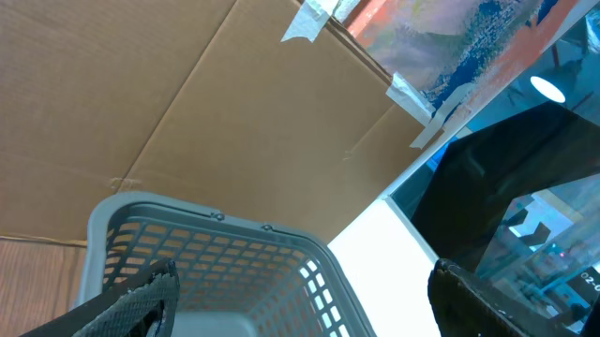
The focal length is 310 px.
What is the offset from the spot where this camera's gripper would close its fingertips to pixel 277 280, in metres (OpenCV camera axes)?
(-0.050, 0.194, 0.525)

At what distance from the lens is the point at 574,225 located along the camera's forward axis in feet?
1.948

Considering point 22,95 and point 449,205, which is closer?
point 22,95

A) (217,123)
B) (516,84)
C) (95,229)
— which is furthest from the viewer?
(516,84)

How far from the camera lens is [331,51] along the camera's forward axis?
0.499 metres

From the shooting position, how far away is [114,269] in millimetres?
414

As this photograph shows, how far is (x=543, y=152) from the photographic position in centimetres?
66.4

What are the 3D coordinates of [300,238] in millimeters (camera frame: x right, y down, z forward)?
(-3, 133, 584)

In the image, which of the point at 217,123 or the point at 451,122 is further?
the point at 451,122

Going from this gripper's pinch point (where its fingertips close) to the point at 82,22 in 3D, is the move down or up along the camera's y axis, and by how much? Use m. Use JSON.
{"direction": "up", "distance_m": 0.205}

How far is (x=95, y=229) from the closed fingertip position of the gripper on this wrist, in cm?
31.7

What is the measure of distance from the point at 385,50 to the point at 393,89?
0.087 meters

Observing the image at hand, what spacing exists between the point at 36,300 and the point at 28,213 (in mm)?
135

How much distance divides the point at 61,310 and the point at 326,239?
62.1 cm

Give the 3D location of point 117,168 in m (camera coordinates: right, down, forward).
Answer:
(-0.299, 0.000, 0.491)

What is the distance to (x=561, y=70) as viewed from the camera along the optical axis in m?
0.690

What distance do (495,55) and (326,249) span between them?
1.832 ft

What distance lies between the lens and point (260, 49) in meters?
0.452

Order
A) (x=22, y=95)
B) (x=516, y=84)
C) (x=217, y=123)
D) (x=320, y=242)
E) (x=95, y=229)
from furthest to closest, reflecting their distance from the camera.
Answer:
(x=516, y=84) > (x=320, y=242) > (x=217, y=123) > (x=22, y=95) > (x=95, y=229)

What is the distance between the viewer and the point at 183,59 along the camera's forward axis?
42.0 cm

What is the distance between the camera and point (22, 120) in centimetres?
39.4

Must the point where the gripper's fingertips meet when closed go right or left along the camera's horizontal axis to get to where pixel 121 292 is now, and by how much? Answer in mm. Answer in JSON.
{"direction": "left", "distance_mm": 42}

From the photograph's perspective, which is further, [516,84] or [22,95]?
[516,84]

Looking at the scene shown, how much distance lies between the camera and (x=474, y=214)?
716mm

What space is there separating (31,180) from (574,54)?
3.556 ft

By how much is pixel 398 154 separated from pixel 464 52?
0.865 feet

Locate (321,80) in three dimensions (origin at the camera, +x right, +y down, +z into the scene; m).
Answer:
(0.033, -0.154, 0.528)
